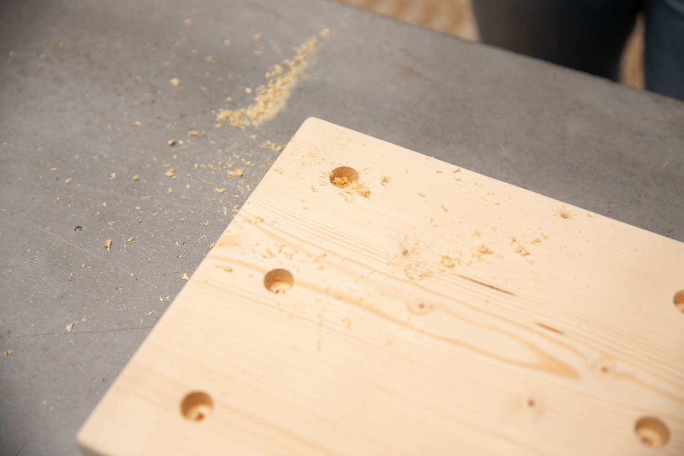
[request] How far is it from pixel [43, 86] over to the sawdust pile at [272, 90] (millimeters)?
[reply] 201 mm
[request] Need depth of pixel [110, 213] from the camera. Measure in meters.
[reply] 0.479 m
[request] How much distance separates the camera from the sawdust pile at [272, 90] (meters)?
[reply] 0.551 m
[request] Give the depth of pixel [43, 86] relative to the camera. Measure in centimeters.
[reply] 55.1 cm
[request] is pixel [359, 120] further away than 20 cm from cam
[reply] yes
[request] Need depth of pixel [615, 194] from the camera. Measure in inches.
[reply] 19.7 in
